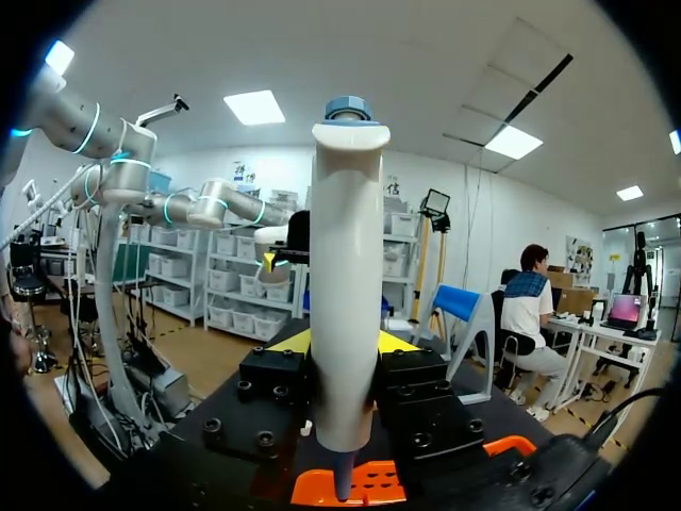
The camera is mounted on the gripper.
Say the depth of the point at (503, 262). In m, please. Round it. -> ~2.7 metres.
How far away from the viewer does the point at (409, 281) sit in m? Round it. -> ~2.2 metres.
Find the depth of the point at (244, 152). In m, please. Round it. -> ~2.9 metres.
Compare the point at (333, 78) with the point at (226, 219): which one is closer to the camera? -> The point at (333, 78).
